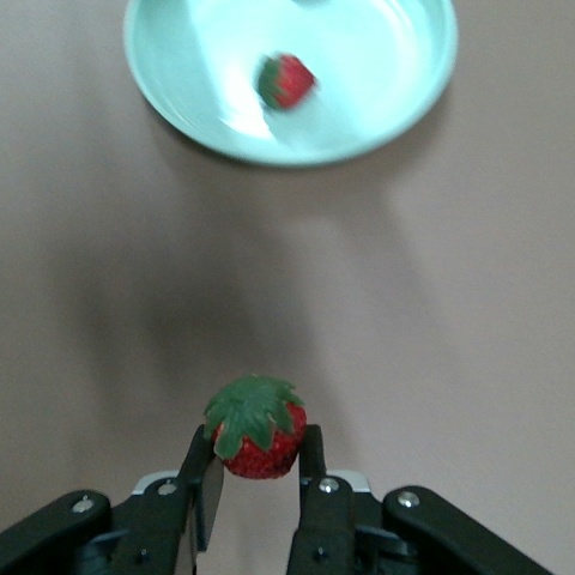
If the image were mirrored left to right before planning, on which side, left or right, would the plate @ 379,56 appear? Answer: left
Measuring sideways from the plate @ 379,56, which edge of the frame, left or right, could a ruler reach in the shortest distance? Answer: right
